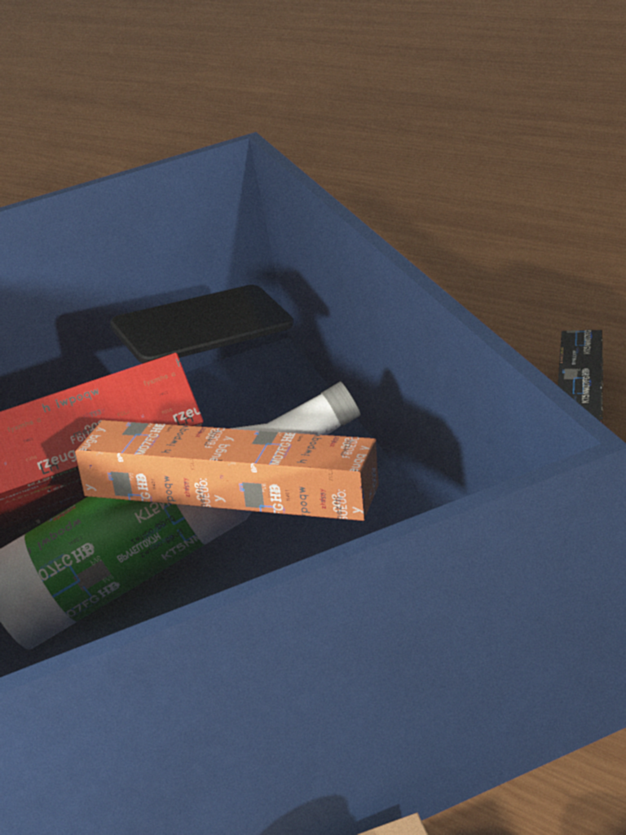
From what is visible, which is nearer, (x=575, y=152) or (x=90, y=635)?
(x=90, y=635)

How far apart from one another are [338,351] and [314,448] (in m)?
0.273

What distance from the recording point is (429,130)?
162.7 centimetres

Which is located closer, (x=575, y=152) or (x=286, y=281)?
(x=286, y=281)

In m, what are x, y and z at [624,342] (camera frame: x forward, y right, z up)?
(1.106, 0.296, 0.071)

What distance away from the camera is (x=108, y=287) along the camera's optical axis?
3.630ft

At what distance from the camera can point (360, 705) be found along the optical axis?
637 mm

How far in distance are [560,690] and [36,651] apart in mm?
400

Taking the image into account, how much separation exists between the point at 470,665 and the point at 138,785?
19.3 cm

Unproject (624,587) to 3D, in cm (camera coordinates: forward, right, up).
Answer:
(67.2, 18.0, -9.8)

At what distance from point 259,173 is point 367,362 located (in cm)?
23.8

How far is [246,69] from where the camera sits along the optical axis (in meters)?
1.985

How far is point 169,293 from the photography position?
1.133 m

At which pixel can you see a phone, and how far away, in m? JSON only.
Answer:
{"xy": [200, 323], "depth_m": 0.966}

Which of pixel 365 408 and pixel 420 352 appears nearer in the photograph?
pixel 420 352

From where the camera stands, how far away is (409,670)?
2.093ft

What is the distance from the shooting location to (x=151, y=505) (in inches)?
33.13

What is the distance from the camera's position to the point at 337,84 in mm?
1849
